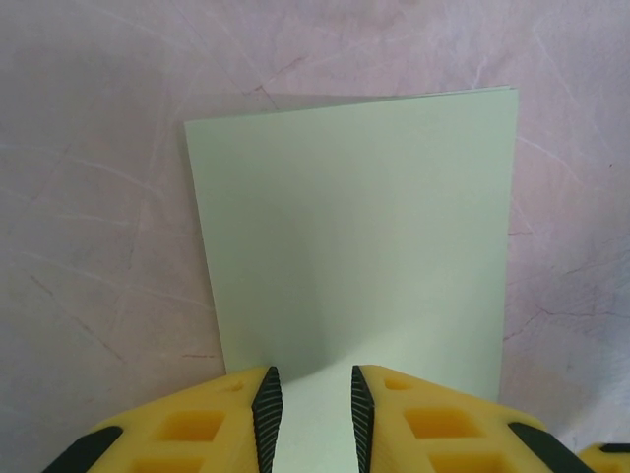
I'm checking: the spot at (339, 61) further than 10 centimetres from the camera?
No
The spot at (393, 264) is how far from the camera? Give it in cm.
10.3 centimetres
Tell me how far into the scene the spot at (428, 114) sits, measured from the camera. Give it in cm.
9.6 centimetres
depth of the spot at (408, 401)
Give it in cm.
7.0 centimetres
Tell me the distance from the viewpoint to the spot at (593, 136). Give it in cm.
13.6 centimetres
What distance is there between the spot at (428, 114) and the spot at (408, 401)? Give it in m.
0.067 metres
